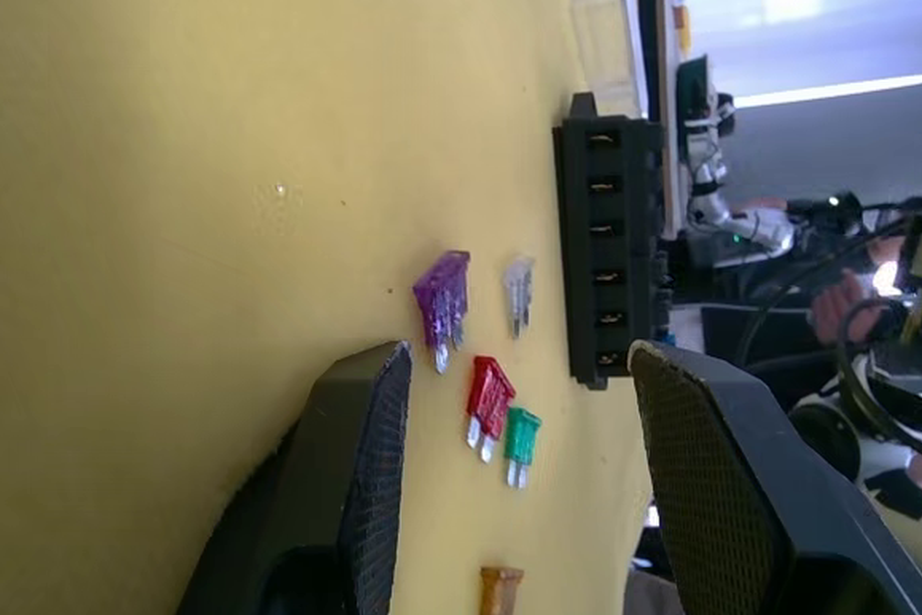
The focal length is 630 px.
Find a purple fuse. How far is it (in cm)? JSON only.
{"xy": [443, 297], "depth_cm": 12.1}
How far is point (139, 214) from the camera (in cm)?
6.5
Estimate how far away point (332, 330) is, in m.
0.094
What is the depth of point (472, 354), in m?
0.145
